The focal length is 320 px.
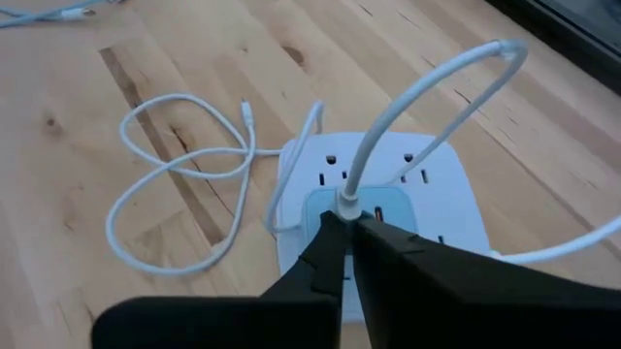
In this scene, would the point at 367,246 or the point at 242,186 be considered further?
the point at 242,186

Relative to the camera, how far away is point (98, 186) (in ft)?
0.556

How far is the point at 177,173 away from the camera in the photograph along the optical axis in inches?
7.00

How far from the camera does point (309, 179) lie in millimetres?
135

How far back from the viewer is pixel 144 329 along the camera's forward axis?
0.036 m

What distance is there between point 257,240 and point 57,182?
112mm

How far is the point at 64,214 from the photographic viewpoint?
0.161 meters

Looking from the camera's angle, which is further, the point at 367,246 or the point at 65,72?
the point at 65,72

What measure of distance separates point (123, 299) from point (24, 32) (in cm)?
18.8

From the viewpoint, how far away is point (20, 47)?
0.650ft

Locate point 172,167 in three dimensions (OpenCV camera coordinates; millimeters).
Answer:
(-79, -5, 179)

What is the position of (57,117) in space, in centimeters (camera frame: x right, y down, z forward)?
(-14.8, -3.4, 18.2)

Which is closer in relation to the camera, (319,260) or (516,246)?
(319,260)

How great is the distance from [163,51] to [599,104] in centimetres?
32.3

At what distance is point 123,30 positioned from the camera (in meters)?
0.213

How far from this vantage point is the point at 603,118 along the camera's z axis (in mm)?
234

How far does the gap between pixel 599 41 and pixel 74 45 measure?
1.318 ft
